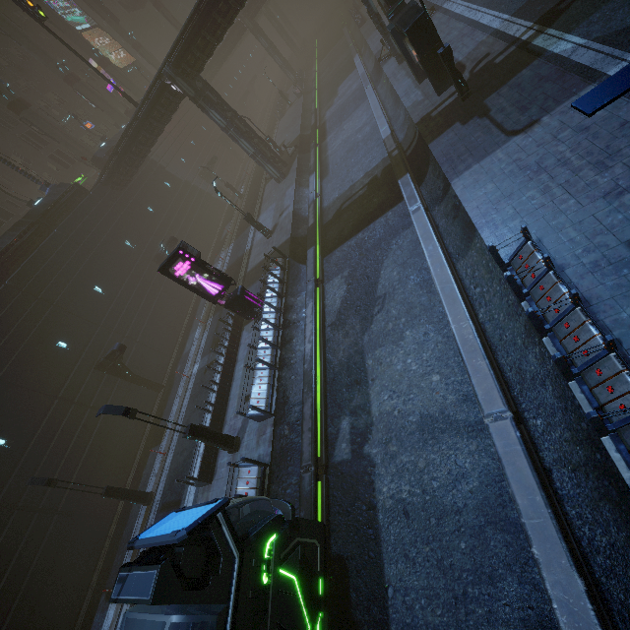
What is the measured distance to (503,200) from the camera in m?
10.7

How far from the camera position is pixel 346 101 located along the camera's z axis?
3253 centimetres

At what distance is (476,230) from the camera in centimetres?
1101

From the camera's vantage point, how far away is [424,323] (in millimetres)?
11781

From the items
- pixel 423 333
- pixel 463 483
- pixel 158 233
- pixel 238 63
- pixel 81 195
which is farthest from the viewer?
pixel 238 63

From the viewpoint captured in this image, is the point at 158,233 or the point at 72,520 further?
the point at 158,233

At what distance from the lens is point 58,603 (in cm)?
1642

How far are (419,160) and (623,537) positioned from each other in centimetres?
1668

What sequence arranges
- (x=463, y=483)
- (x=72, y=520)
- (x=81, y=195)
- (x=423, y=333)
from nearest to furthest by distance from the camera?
(x=463, y=483)
(x=423, y=333)
(x=72, y=520)
(x=81, y=195)

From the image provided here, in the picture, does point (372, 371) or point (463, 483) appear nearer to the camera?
point (463, 483)

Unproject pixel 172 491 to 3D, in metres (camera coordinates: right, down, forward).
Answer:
(-7.34, 9.12, 16.27)

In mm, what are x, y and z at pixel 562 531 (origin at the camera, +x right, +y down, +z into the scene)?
(4838, 4223, 6156)

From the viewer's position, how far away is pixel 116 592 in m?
6.64

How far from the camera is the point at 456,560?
7652 mm

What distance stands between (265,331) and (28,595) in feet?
57.6

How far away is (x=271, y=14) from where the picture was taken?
6162 cm

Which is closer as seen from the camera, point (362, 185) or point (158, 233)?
point (362, 185)

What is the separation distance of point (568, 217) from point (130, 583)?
13816 millimetres

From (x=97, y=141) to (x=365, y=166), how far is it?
152 ft

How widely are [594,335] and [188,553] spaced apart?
9397 millimetres

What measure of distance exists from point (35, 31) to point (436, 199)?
2589 inches

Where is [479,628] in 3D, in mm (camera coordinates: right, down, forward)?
(3558, 6765, 6797)

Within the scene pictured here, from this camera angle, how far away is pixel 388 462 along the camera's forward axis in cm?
1009
